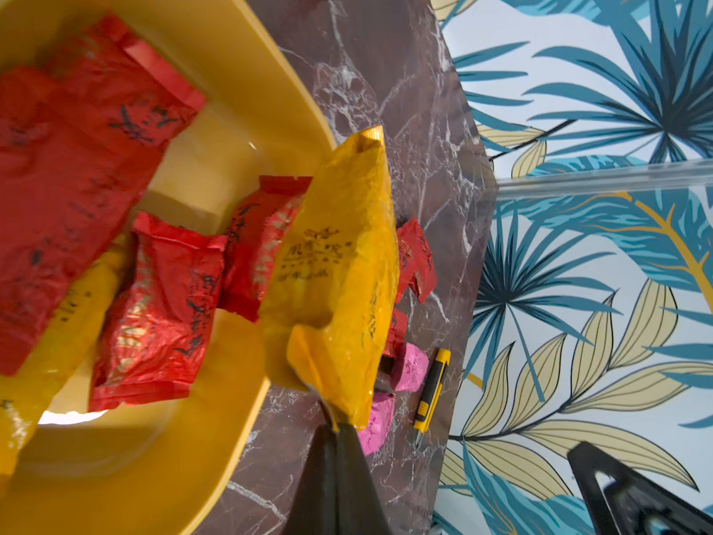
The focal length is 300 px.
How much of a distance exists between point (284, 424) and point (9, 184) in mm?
247

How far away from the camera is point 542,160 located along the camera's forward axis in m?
0.695

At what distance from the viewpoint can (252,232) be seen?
0.607 feet

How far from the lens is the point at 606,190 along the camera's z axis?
682 millimetres

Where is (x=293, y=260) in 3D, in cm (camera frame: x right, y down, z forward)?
(-1.8, -0.2, 8.2)

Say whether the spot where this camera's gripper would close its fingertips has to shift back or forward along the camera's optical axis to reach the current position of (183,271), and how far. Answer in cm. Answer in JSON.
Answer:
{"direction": "forward", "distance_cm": 6.6}

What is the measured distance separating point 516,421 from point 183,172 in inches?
27.84

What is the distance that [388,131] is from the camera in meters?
0.364

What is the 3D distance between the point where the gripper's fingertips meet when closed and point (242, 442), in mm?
94

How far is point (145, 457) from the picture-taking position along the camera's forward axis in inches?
6.60

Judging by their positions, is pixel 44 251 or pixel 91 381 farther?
pixel 91 381

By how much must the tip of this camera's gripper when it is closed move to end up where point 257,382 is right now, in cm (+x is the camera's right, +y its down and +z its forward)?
(-4.9, 1.1, 7.2)

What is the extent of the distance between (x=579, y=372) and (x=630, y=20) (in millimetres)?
525

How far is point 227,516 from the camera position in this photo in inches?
9.12

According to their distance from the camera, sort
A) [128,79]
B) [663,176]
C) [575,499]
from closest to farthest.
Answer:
[128,79] < [575,499] < [663,176]

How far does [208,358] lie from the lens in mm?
188

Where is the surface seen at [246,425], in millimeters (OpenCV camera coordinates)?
(-61, 82, 161)

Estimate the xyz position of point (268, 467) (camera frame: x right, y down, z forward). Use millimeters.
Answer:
(-80, 166, 260)

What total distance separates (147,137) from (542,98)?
0.640m

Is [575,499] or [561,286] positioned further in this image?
[561,286]

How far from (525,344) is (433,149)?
17.56 inches

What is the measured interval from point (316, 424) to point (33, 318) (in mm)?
258

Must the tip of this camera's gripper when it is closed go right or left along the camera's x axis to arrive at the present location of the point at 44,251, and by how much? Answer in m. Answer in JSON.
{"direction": "left", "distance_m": 0.103}

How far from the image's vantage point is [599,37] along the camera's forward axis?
17.83 inches

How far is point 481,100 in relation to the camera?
58.5cm

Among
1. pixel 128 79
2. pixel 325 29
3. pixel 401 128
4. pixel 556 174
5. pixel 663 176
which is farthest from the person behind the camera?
pixel 556 174

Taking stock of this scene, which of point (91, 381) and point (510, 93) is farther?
point (510, 93)
